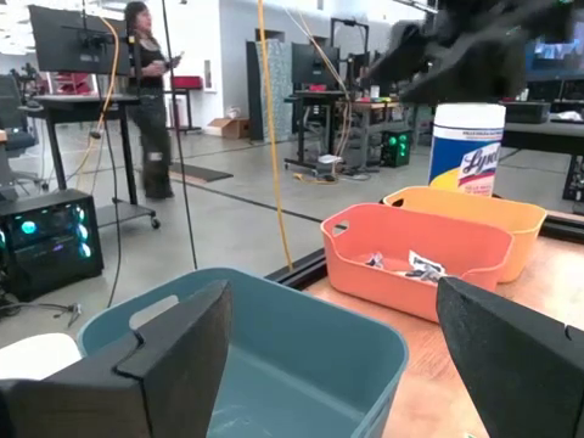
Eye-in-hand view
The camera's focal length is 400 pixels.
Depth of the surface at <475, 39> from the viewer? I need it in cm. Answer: 33.3
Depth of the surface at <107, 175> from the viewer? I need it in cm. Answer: 341.5
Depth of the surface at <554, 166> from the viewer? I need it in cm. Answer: 413.1
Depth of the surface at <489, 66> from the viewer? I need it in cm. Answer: 33.7
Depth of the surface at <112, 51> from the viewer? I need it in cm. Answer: 205.9
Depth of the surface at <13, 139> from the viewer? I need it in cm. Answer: 226.8
